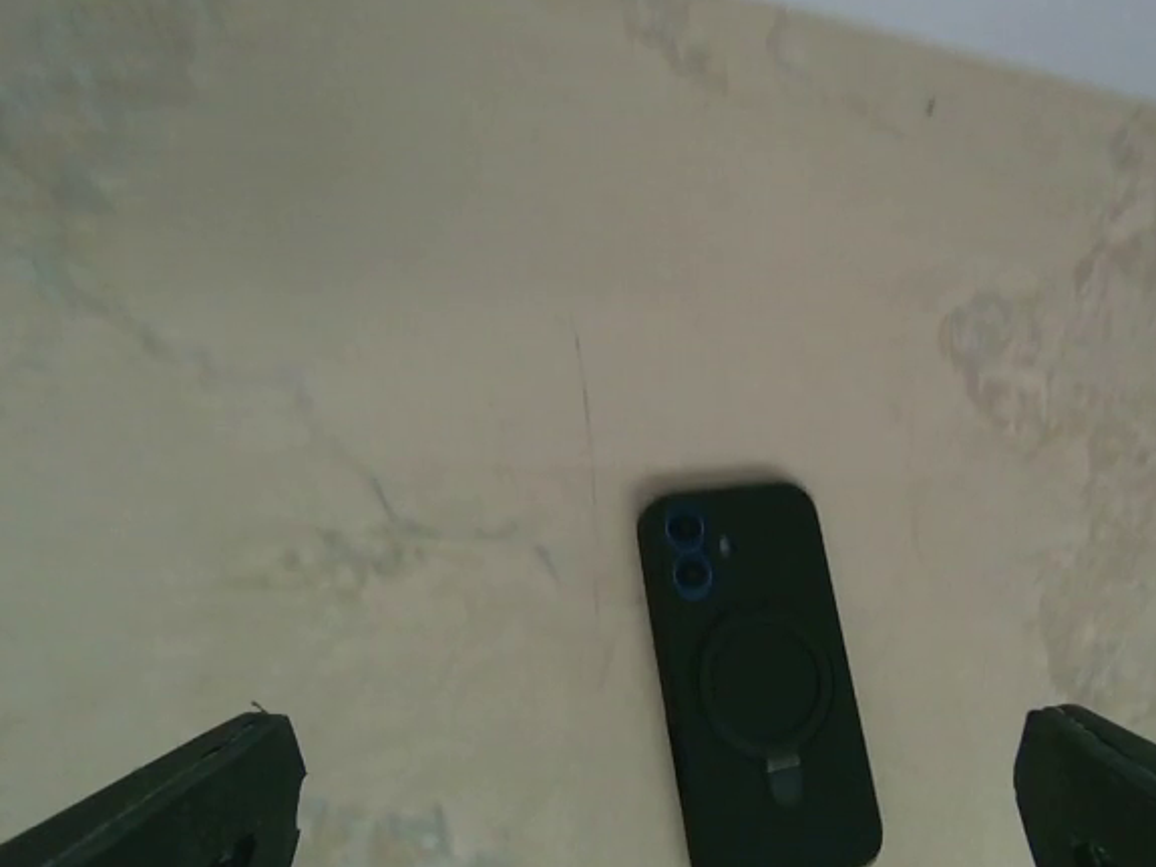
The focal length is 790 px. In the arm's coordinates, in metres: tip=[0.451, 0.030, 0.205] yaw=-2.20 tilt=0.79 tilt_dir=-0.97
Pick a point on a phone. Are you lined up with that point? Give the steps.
Phone: pixel (775, 783)
Spot straight below the gripper: (482, 725)
Error right in the image ≈ 0.106 m
Error up in the image ≈ -0.021 m
Image right, in the arm's axes = (cos(yaw), sin(yaw)) = (cos(-2.20), sin(-2.20)) = (-0.589, -0.808)
Image up, in the arm's axes = (-sin(yaw), cos(yaw)) = (0.808, -0.589)
Move = error right · image right + error up · image up = 0.106 · (-0.589, -0.808) + (-0.021) · (0.808, -0.589) = (-0.079, -0.073) m
Target = tip + move = (0.451, 0.030) + (-0.079, -0.073) = (0.372, -0.043) m
Length of the move = √((-0.079)² + (-0.073)²) = 0.108 m
Lined up (within 0.02 m)? 0.108 ≥ 0.02, so no
